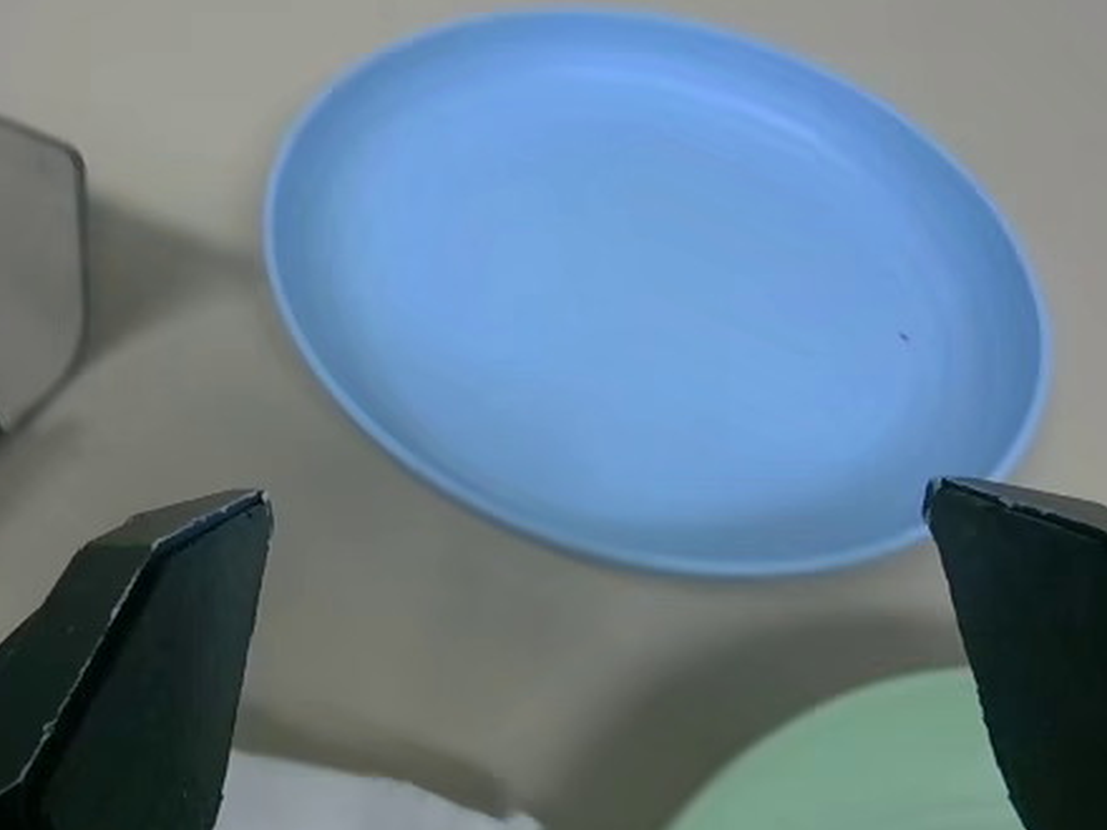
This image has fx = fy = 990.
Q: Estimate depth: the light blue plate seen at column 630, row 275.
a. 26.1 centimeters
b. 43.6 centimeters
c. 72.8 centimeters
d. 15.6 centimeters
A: a. 26.1 centimeters
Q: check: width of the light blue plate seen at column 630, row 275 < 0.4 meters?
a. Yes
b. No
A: a. Yes
